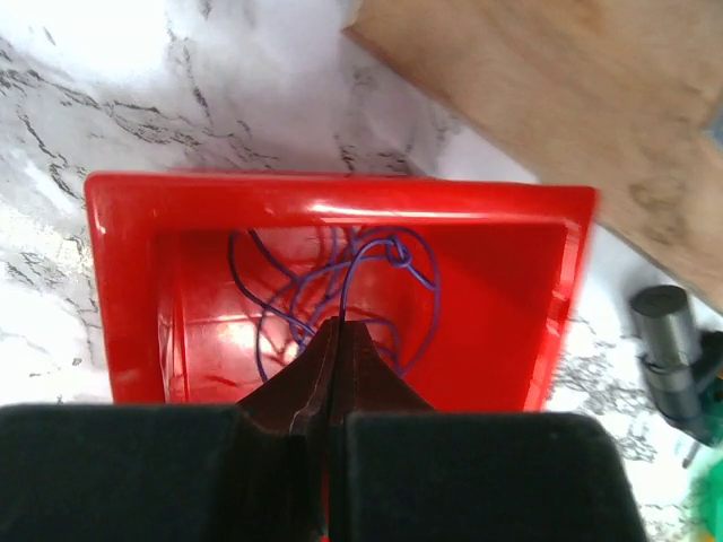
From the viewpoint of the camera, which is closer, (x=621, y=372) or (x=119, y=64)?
(x=119, y=64)

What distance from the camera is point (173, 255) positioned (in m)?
0.155

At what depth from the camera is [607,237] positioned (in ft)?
0.763

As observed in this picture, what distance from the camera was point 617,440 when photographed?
1.013ft

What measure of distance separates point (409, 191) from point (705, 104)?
0.195 metres

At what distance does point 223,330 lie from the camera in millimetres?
172

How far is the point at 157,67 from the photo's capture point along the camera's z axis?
13.7 centimetres

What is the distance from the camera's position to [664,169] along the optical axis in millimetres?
212

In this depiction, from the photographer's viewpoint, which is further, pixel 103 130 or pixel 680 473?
pixel 680 473

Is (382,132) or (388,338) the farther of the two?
(388,338)

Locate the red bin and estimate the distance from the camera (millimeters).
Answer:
[339,201], 89 millimeters

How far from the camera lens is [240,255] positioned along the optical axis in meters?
0.165

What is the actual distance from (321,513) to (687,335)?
252mm

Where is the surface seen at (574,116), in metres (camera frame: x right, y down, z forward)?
(0.087, -0.067, 0.183)

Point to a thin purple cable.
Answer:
(390, 258)

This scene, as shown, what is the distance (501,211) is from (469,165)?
0.088 meters

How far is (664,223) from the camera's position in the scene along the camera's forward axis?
226 mm

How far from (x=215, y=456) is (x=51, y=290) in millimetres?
151

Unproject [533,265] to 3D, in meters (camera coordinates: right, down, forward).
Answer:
(0.049, -0.003, 0.128)
